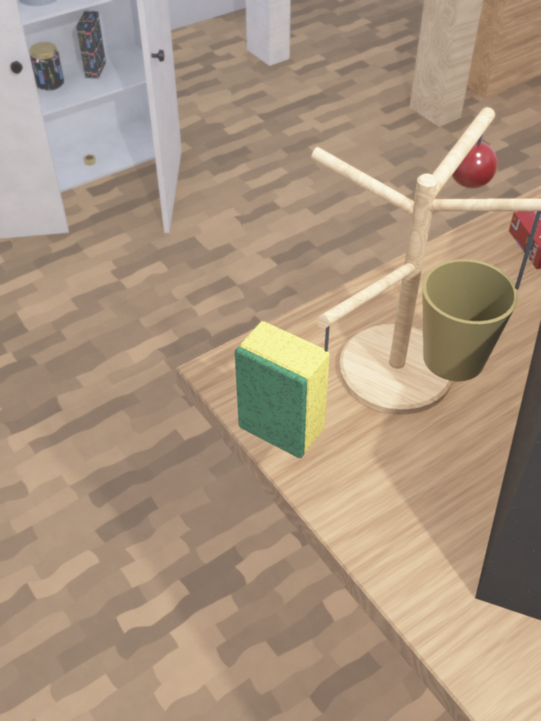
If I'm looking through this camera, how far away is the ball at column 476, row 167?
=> 29.7 in
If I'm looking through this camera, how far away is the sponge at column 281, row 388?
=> 24.0 in
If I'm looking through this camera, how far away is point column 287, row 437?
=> 25.5 in
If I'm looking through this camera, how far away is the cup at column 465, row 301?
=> 28.7 in
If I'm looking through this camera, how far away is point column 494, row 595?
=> 25.9 in
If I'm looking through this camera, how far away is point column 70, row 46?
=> 93.3 in
